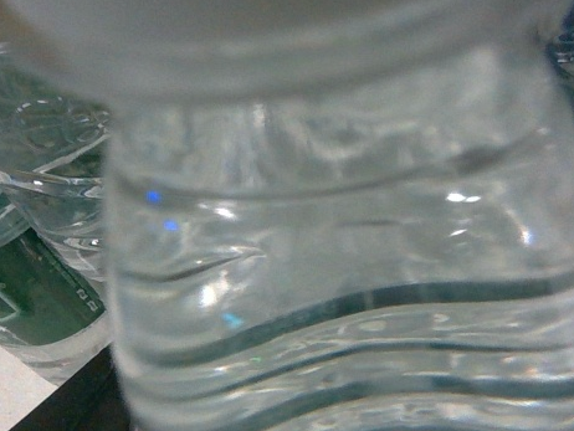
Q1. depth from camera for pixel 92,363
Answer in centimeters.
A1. about 8.7 cm

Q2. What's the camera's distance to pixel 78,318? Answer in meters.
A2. about 0.177 m

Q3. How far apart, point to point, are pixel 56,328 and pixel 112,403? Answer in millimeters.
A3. about 110 mm

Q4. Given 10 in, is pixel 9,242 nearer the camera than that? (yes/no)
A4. yes

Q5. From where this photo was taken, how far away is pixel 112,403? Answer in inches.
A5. about 3.2 in

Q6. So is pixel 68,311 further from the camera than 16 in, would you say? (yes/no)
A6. no

